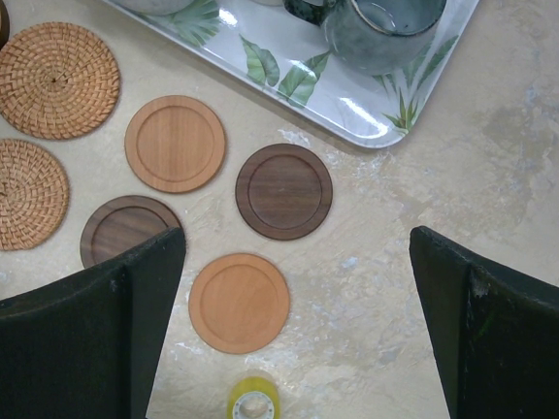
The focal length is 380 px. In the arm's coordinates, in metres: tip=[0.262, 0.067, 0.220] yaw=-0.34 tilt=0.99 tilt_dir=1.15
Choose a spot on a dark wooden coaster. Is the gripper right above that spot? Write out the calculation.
Dark wooden coaster: at (283, 192)
Where the gripper would land: (274, 230)
Offset right in the picture ≈ 0.008 m
Offset up in the picture ≈ 0.036 m
Picture right, in the arm's axes = (cos(yaw), sin(yaw)) = (cos(-0.34), sin(-0.34)) = (0.943, -0.333)
Picture up, in the arm's axes = (-sin(yaw), cos(yaw)) = (0.333, 0.943)
Move = offset right * picture right + offset up * picture up = 0.008 * (0.943, -0.333) + 0.036 * (0.333, 0.943) = (0.020, 0.031) m
Target = tip + move = (0.262, 0.067) + (0.020, 0.031) = (0.282, 0.098) m
Distance to move = sqrt(0.020^2 + 0.031^2) = 0.037 m
Lined up (within 0.02 m)? 0.037 >= 0.02, so no
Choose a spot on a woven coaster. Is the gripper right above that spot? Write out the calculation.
Woven coaster: at (56, 79)
Where the gripper would land: (274, 230)
Offset right in the picture ≈ -0.196 m
Offset up in the picture ≈ 0.137 m
Picture right, in the arm's axes = (cos(yaw), sin(yaw)) = (cos(-0.34), sin(-0.34)) = (0.943, -0.333)
Picture up, in the arm's axes = (-sin(yaw), cos(yaw)) = (0.333, 0.943)
Move = offset right * picture right + offset up * picture up = -0.196 * (0.943, -0.333) + 0.137 * (0.333, 0.943) = (-0.139, 0.194) m
Target = tip + move = (0.262, 0.067) + (-0.139, 0.194) = (0.123, 0.261) m
Distance to move = sqrt((-0.139)^2 + 0.194^2) = 0.239 m
Lined up (within 0.02 m)? 0.239 >= 0.02, so no
